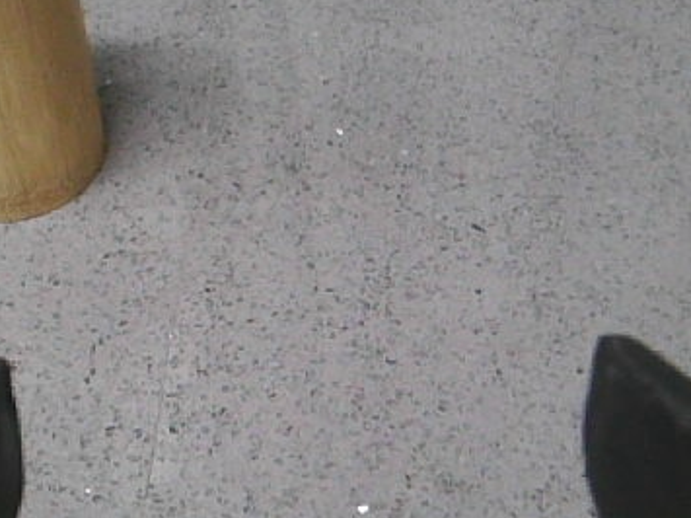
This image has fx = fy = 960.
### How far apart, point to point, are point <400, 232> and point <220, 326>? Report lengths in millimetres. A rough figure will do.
Approx. 87 mm.

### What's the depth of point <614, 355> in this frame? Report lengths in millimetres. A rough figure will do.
Approx. 110 mm.

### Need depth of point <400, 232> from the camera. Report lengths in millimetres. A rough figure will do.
Approx. 405 mm.

